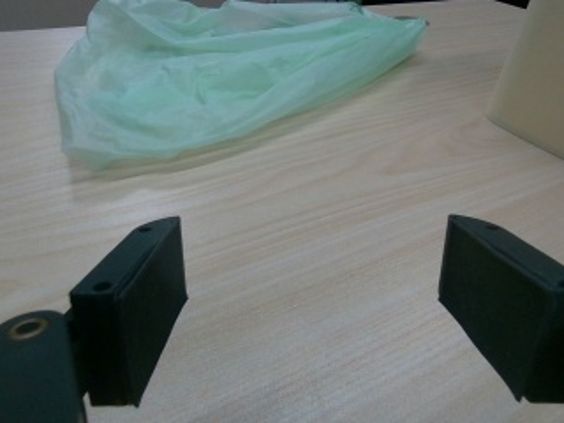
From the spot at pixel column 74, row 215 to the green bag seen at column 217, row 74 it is 15 cm.
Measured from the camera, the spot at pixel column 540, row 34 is 25 cm away.
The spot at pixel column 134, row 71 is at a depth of 31 cm.
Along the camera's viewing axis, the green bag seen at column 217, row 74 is 29 cm out.
